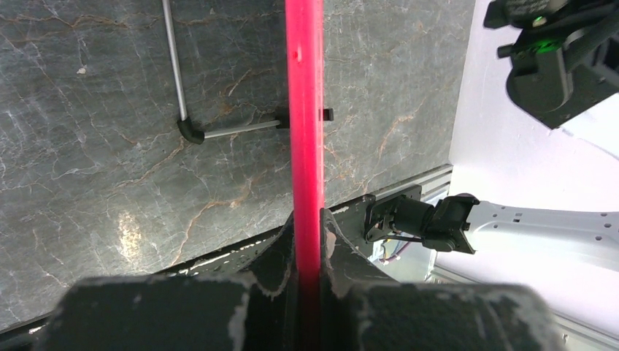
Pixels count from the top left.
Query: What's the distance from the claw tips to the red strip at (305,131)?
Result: roughly 3 inches
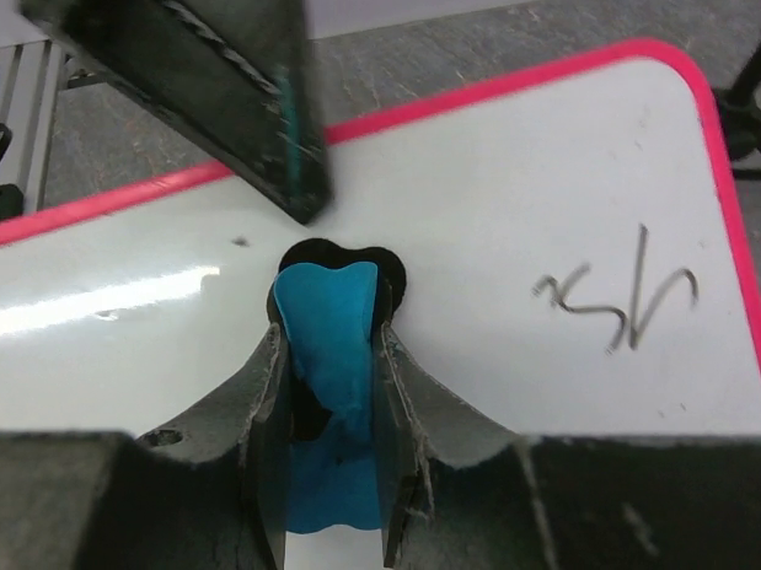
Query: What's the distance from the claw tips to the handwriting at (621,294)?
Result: roughly 4 inches
